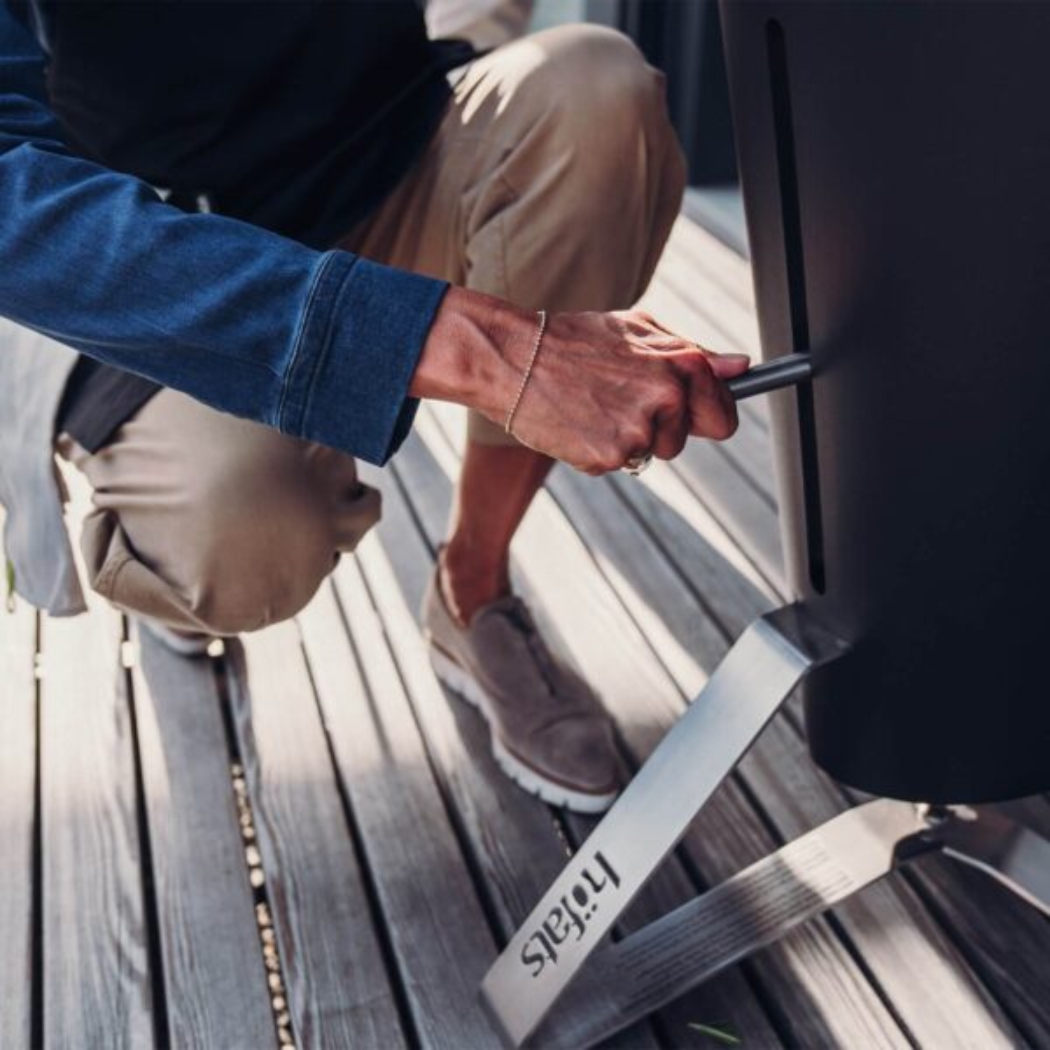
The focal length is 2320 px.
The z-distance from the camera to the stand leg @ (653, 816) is 1.30 meters.
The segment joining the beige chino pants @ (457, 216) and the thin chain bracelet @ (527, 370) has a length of 0.38 meters.
